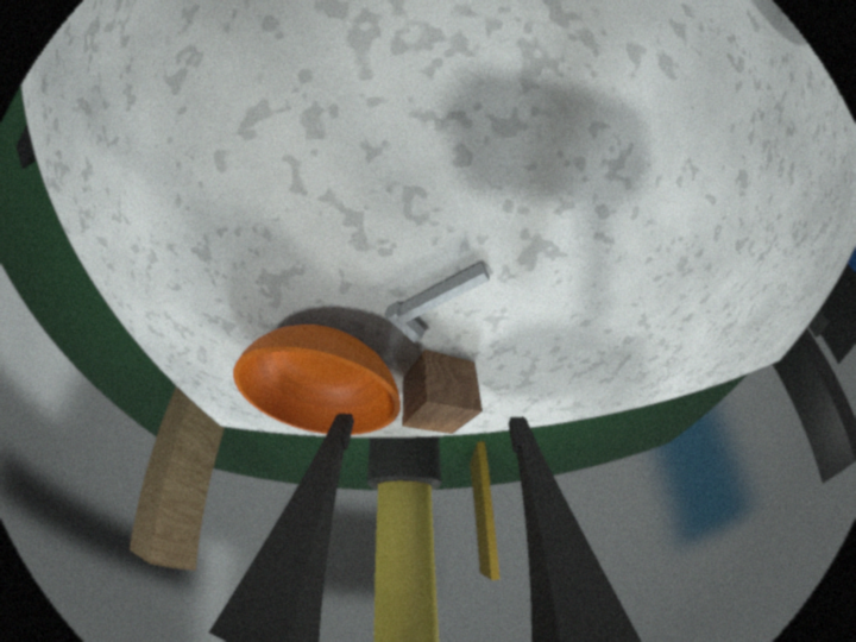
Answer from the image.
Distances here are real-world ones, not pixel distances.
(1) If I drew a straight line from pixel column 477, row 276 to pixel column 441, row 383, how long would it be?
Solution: 5.9 centimetres
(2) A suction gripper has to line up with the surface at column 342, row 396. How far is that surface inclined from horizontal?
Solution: 46°
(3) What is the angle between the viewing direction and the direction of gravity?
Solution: 46°
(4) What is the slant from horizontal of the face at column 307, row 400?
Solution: 54°
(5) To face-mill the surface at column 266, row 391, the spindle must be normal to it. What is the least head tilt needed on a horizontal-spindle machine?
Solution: 23°
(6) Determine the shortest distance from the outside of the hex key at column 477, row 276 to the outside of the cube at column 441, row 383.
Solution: 1.5 centimetres
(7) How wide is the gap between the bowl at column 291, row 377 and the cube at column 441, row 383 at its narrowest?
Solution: 0.6 centimetres
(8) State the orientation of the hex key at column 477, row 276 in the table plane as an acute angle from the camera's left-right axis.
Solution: 34°
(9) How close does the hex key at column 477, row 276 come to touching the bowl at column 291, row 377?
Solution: 1.5 centimetres
